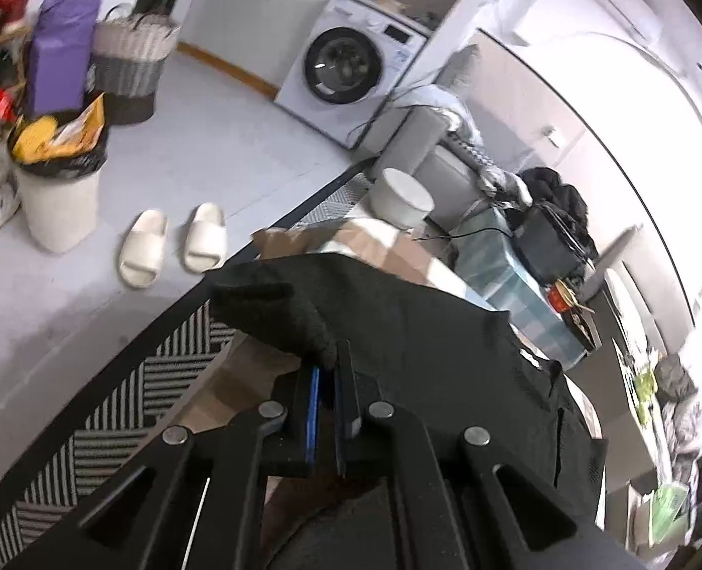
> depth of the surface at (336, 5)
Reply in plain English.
Maybe 1.51 m.
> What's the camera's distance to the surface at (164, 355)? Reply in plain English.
Looks like 0.65 m.
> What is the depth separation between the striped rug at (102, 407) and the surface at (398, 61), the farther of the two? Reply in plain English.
1.21 m, approximately.
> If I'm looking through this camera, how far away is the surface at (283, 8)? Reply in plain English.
Roughly 1.65 m.
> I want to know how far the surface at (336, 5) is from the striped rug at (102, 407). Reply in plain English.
My estimate is 2.50 m.
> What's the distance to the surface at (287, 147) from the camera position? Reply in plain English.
It's 1.75 m away.
